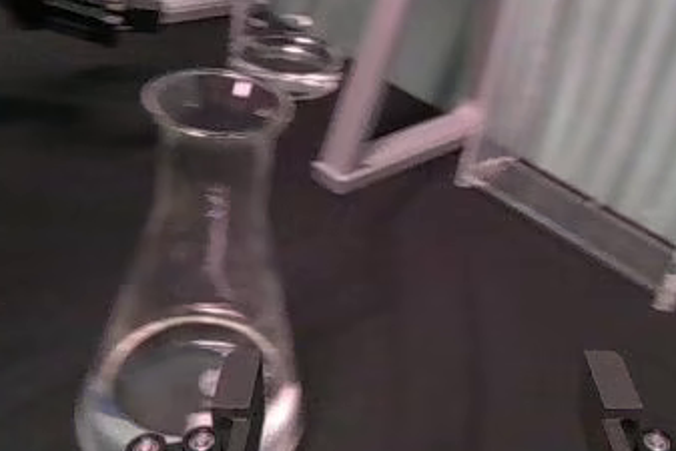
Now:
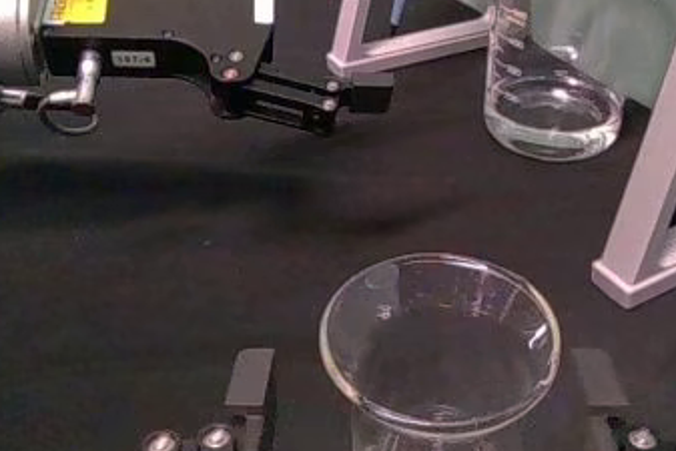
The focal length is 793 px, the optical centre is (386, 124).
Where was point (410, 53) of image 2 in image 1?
[168, 12]
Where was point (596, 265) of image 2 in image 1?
[315, 164]
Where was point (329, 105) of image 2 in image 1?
[115, 20]
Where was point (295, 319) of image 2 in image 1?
[76, 202]
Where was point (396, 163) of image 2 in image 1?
hidden
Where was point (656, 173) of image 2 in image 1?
[362, 91]
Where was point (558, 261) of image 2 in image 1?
[289, 165]
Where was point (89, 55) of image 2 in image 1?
out of view
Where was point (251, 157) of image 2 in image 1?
[23, 86]
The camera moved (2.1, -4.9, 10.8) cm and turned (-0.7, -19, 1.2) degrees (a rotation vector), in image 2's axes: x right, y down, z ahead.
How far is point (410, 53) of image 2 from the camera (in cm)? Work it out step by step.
In image 1: (168, 12)
Lens distortion: small
Corrected for the turn = (168, 12) rotated by (0.7, 19, -1.2) degrees = (434, 8)
Parallax in y = 8 − 53 = -45 px
Pixels from centre = 8 − 124 = -116 px
Depth = (focal length × move down − pixels from centre × move ahead) / parallax = (793 × (-4.9) − (-116) × 10.8) / (-45) = (-3885.7 − (-1252.8)) / (-45) = -2632.9 / (-45) = 58.5 cm
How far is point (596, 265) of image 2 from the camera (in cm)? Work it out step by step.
In image 1: (315, 164)
Lens distortion: small
Corrected for the turn = (315, 164) rotated by (0.7, 19, -1.2) degrees = (583, 154)
Parallax in y = 154 − 265 = -111 px
Pixels from centre = 154 − 124 = 30 px
Depth = (focal length × move down − pixels from centre × move ahead) / parallax = (793 × (-4.9) − 30 × 10.8) / (-111) = (-3885.7 − 324) / (-111) = -4209.7 / (-111) = 37.9 cm
